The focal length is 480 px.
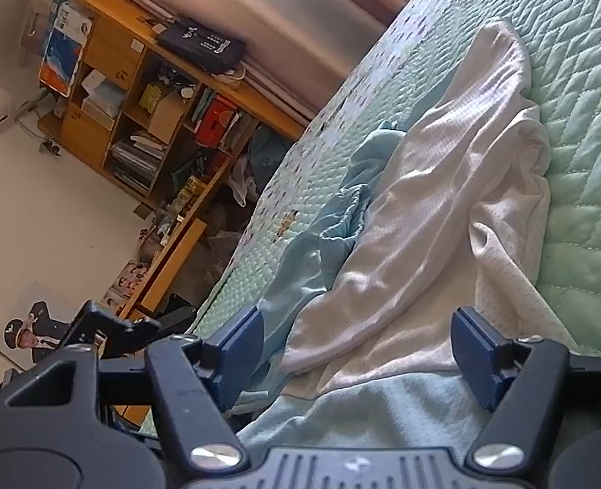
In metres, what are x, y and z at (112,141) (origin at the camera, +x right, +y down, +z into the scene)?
(-1.092, -0.566, 2.599)

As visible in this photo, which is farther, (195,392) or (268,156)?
(268,156)

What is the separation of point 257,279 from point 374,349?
550 millimetres

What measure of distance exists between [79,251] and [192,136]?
87.2 cm

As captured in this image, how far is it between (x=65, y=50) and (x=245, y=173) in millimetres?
1258

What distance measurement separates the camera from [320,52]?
2.185 metres

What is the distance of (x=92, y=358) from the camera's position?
85 mm

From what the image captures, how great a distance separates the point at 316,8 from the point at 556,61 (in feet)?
7.125

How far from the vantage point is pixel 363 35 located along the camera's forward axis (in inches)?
84.62

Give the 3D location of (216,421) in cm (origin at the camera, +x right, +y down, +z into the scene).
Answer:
(-1.3, 2.7, 7.0)

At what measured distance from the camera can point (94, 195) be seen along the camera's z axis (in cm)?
268.1

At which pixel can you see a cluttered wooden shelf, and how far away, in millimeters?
(146, 97), 2472 millimeters

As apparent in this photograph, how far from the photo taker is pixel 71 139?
269.9 cm

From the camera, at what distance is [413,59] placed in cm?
66.2

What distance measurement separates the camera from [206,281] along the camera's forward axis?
2460 millimetres

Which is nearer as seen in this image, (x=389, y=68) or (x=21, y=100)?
(x=389, y=68)

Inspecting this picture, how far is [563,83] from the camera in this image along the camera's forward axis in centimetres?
20.6
